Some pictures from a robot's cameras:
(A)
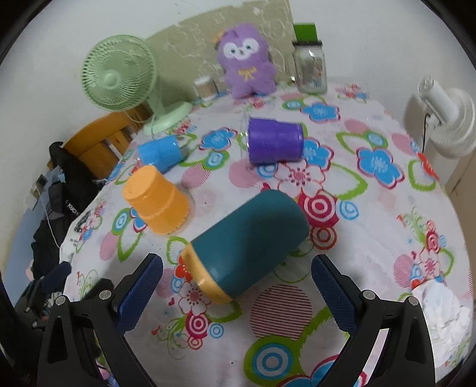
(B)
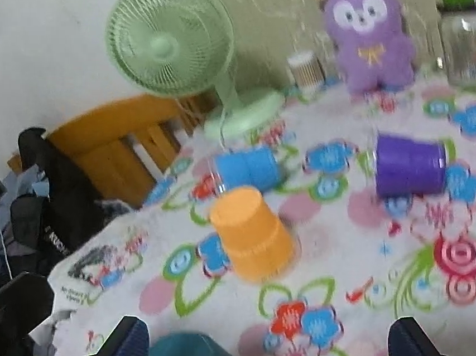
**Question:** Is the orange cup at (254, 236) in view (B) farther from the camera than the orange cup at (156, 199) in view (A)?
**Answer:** yes

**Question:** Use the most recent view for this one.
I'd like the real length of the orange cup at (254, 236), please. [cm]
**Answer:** ~9.4 cm

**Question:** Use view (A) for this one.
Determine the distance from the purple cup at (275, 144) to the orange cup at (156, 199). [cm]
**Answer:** ~15.7 cm

